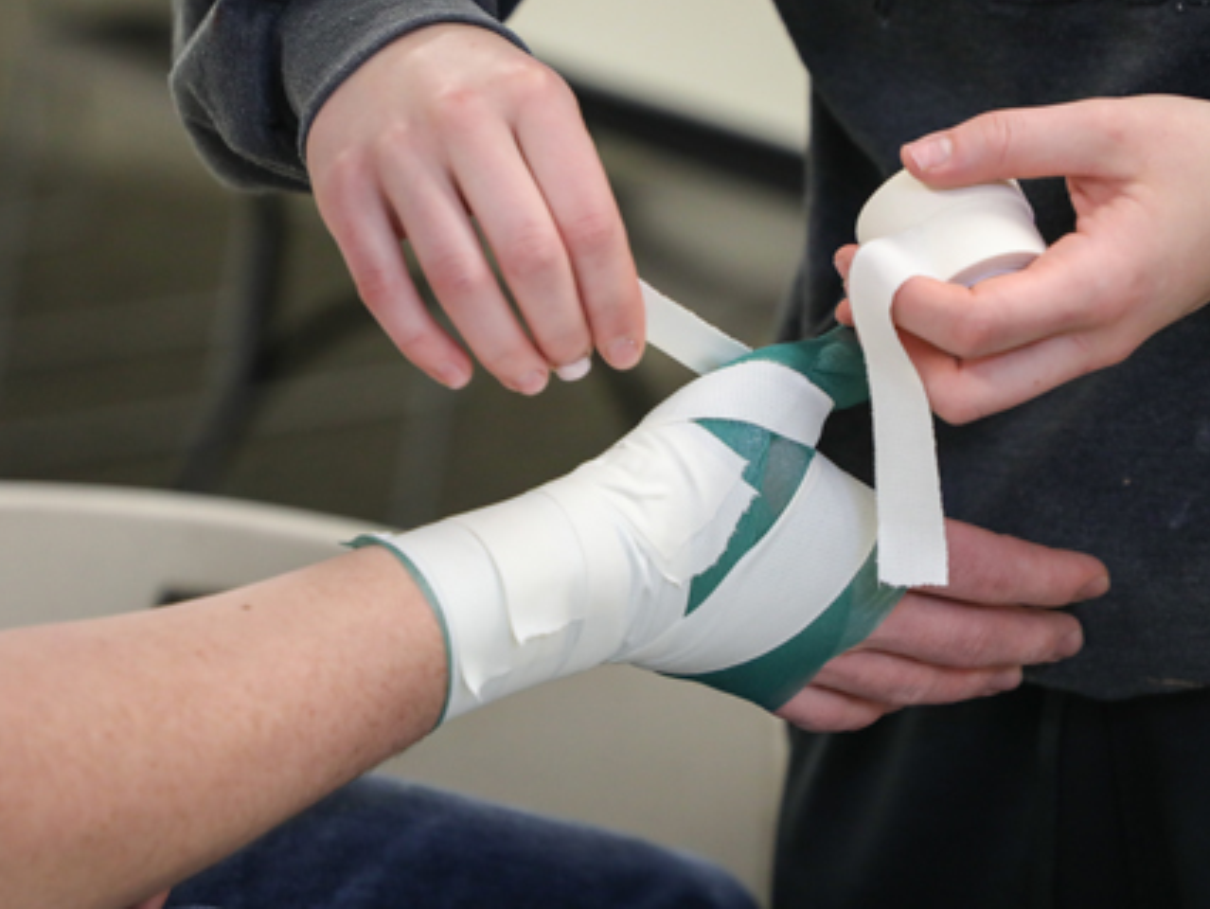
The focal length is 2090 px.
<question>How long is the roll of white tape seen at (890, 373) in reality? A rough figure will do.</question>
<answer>About 0.14 meters</answer>
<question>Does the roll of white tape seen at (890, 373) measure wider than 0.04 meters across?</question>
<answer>Yes</answer>
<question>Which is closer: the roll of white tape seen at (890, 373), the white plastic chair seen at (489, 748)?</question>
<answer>The roll of white tape</answer>
